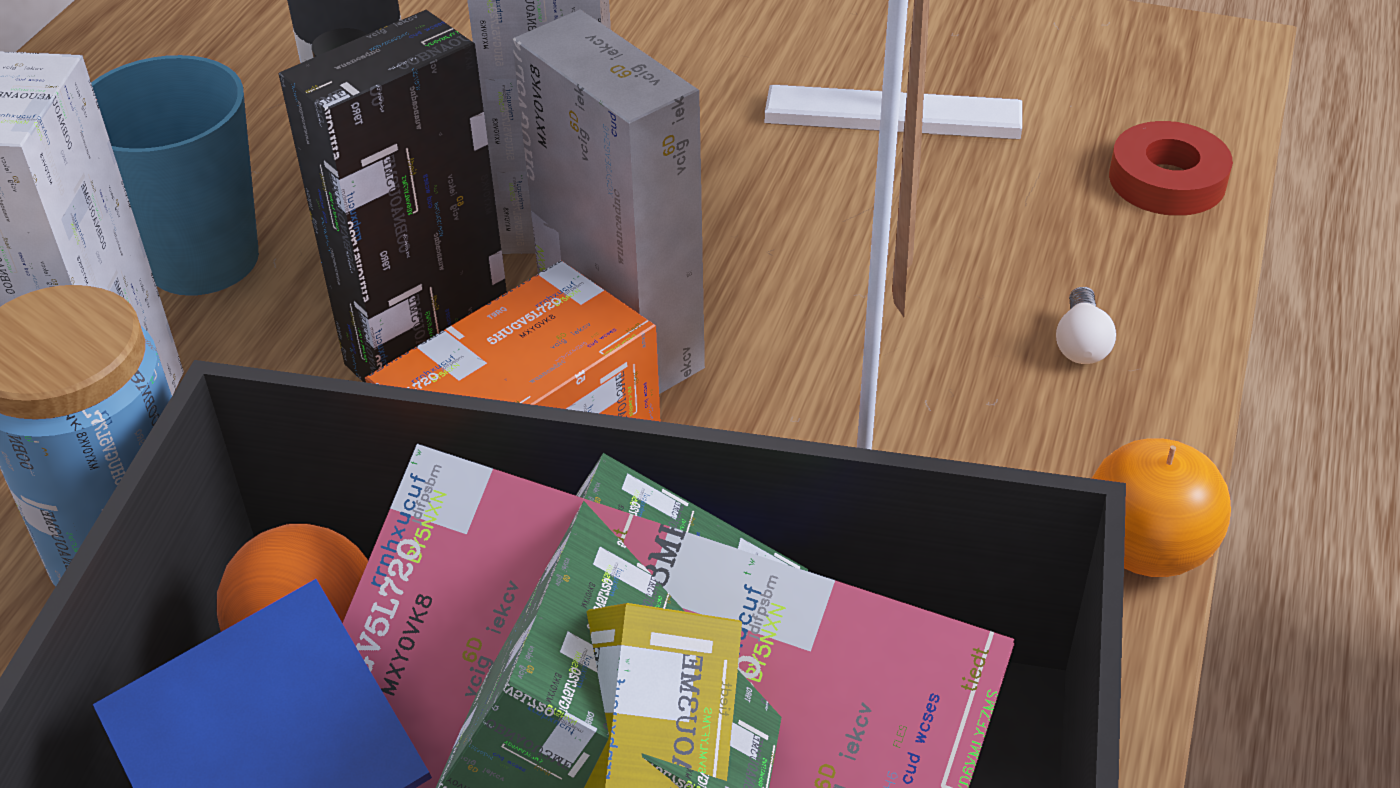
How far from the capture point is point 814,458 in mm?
681

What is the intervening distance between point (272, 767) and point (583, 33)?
383 mm

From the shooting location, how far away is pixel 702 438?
2.255 ft

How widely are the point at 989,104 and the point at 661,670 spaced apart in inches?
23.25

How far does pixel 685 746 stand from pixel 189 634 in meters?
0.29

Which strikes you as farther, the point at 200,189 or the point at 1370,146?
the point at 1370,146

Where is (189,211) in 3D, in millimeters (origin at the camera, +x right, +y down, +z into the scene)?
(-275, -98, 894)

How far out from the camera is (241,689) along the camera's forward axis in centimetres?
61.3

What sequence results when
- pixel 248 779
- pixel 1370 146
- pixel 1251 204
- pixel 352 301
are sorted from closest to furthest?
1. pixel 248 779
2. pixel 352 301
3. pixel 1251 204
4. pixel 1370 146

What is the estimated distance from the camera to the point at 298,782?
0.59 meters

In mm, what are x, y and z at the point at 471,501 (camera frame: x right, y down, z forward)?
(-89, 42, 650)

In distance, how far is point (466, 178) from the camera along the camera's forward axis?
827 mm

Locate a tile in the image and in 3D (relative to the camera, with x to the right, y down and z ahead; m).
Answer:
[264, 710], at (-0.160, 0.116, 0.609)

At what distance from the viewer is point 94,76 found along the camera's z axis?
1104 millimetres

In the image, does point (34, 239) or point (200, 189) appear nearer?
point (34, 239)

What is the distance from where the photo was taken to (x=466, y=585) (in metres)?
0.64

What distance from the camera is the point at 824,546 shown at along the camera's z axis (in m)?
0.72

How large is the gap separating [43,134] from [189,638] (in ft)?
0.76

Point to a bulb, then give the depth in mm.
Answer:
(1085, 329), 869 mm
